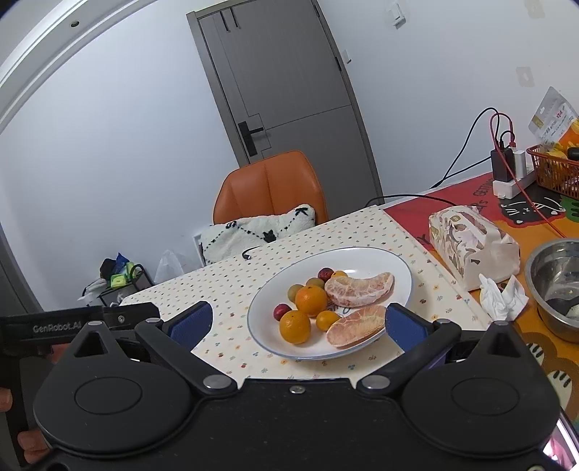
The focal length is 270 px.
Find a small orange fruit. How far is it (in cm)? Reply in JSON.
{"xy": [294, 324], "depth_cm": 29.0}
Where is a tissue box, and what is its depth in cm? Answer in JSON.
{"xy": [471, 246], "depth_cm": 26.9}
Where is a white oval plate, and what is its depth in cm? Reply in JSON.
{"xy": [360, 262], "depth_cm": 38.3}
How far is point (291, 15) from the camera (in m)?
1.396
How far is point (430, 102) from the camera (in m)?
0.909
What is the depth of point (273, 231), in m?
0.974
